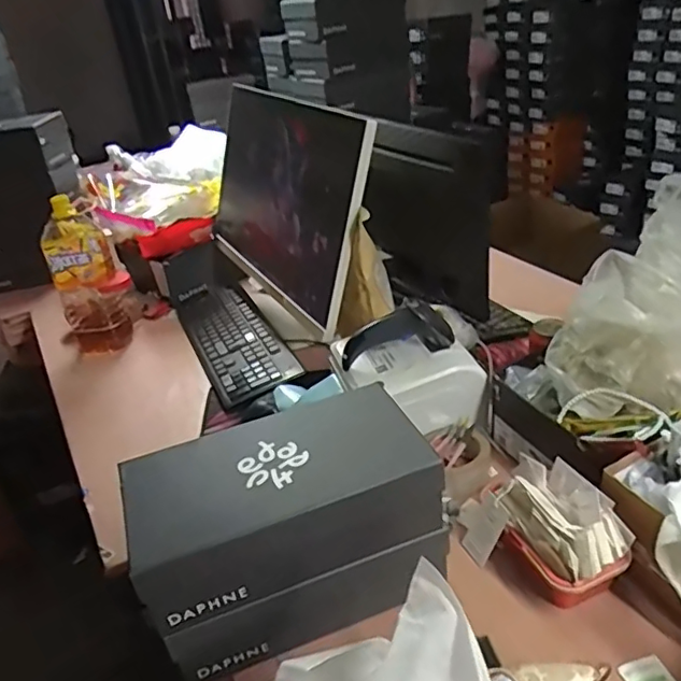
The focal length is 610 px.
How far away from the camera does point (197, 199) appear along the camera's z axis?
5.082 feet

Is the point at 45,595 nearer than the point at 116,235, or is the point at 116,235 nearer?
the point at 116,235

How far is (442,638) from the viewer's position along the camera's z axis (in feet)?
1.331

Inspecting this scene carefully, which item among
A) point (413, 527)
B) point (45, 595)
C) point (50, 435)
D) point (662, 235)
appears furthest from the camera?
point (45, 595)

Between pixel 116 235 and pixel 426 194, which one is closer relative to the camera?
pixel 426 194

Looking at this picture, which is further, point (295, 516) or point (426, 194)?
point (426, 194)

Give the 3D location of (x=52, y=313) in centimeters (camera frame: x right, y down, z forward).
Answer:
(-63.7, -5.9, 138.5)

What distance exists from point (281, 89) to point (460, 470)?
136.6 centimetres

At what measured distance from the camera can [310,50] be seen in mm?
1689

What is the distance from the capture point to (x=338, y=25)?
1610mm

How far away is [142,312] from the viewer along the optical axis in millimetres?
1326

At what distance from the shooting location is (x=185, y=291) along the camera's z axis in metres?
1.390

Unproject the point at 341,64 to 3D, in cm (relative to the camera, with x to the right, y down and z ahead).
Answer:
(0.4, -73.0, 164.6)

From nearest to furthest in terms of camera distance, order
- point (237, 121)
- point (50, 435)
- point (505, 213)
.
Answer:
point (237, 121)
point (50, 435)
point (505, 213)

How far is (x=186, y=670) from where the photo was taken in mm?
600

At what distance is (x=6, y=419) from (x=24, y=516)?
28.1 cm

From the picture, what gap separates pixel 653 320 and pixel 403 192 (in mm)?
566

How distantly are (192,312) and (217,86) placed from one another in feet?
5.522

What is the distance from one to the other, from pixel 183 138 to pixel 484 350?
1.286 meters

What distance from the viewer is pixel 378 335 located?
2.808 ft

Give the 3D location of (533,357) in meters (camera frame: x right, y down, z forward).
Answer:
(0.269, 0.024, 0.846)

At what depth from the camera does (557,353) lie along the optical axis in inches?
32.40

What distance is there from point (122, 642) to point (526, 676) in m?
1.359
